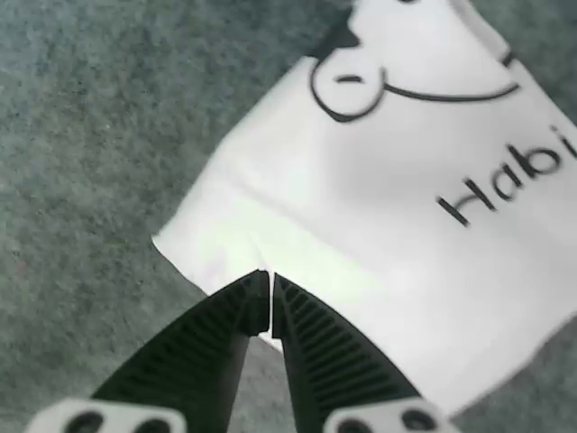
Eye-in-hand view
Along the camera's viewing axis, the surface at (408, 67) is 152 millimeters out.
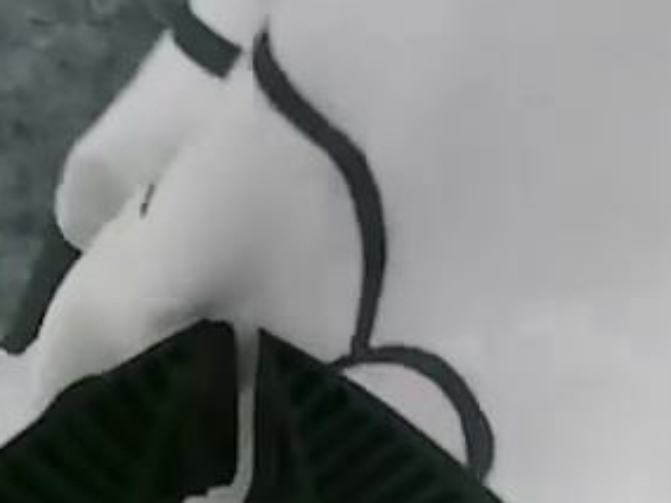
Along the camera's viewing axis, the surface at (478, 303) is 140 millimeters out.
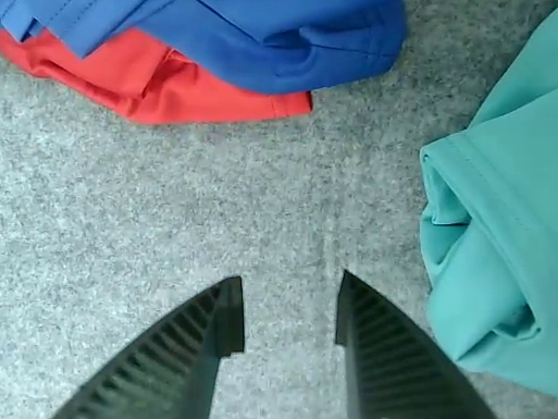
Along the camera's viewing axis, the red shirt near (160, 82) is 224 millimeters out.
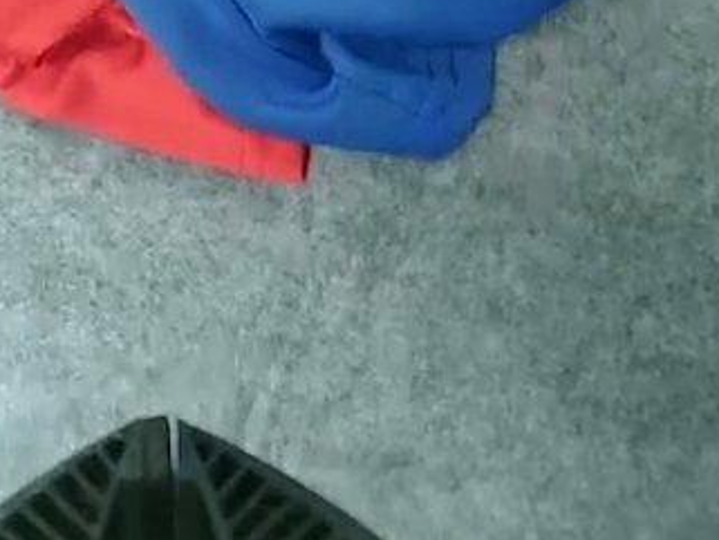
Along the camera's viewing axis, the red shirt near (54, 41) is 259 millimeters out.
